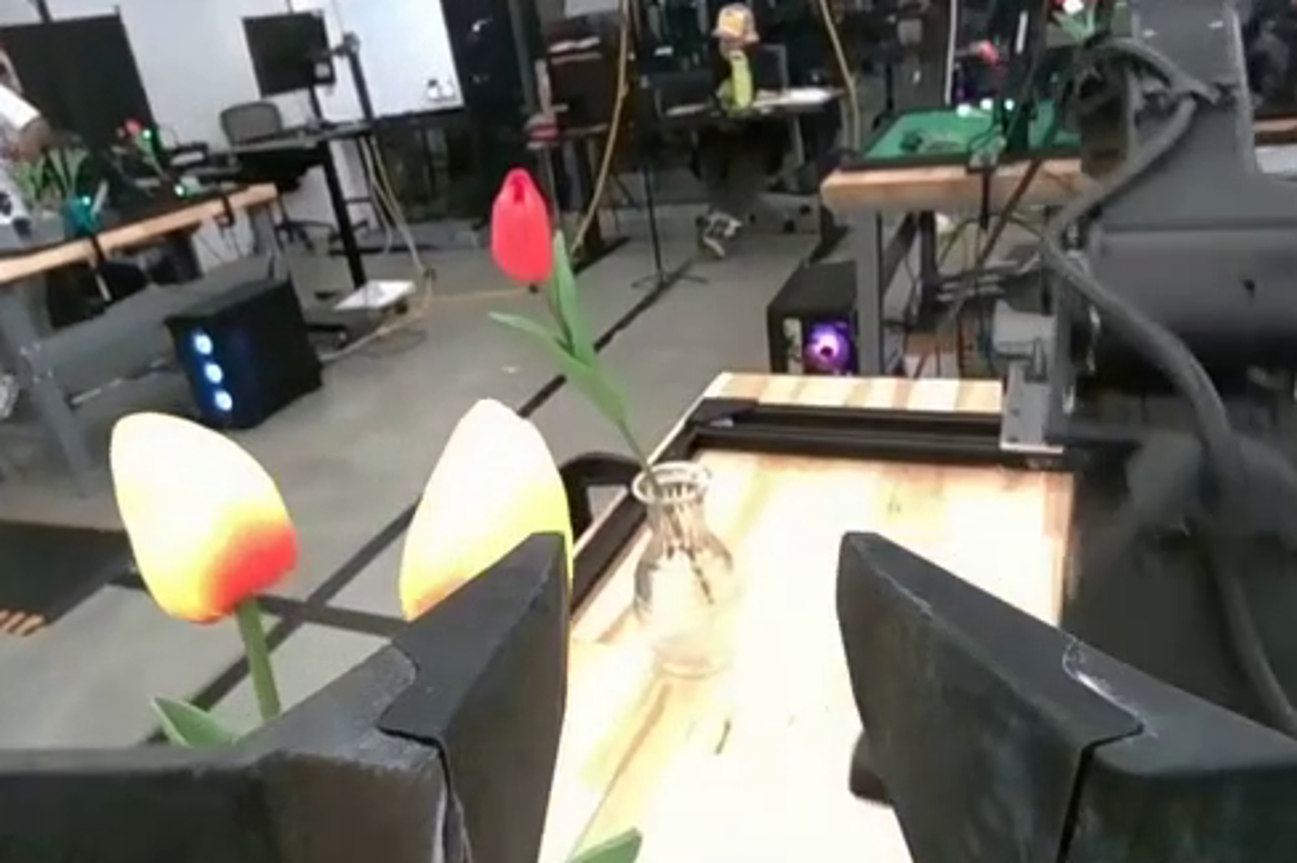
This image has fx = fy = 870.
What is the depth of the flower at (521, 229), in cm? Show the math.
True size ≈ 5.3 cm
Opposite edges: (521, 169), (521, 283)
Size in the image = 283 - 169 = 114 px
Distance = focal length × true size / size in the image = 870 × 5.3 / 114 = 40.4 cm
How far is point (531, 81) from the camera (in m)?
5.013
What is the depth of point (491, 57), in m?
5.095
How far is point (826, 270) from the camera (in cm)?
256.6
